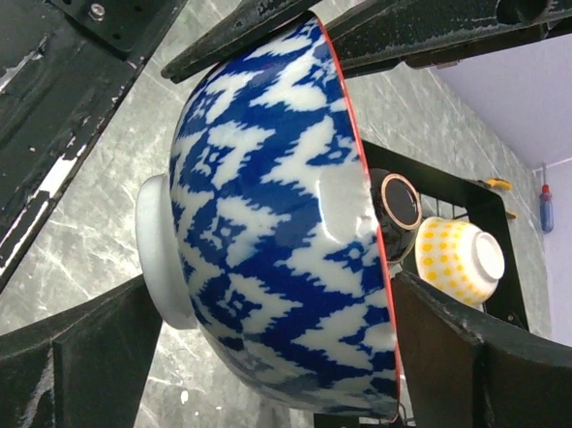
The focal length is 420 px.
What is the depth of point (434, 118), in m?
0.65
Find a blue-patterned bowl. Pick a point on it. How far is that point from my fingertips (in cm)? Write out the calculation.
Where the fingertips would meet: pixel (277, 282), depth ~ 14.9 cm
Blue-patterned bowl: pixel (270, 255), depth ~ 7.8 cm
Forward = object depth - fingertip depth = 7.8 - 14.9 = -7.1 cm
Right of the fingertips ~ 0.1 cm
Down from the fingertips ~ -1.4 cm
Straight-line distance = sqrt(forward**2 + right**2 + down**2) = sqrt((-7.1)**2 + 0.1**2 + (-1.4)**2) = 7.2 cm
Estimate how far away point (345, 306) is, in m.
0.08
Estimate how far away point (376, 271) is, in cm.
7.4
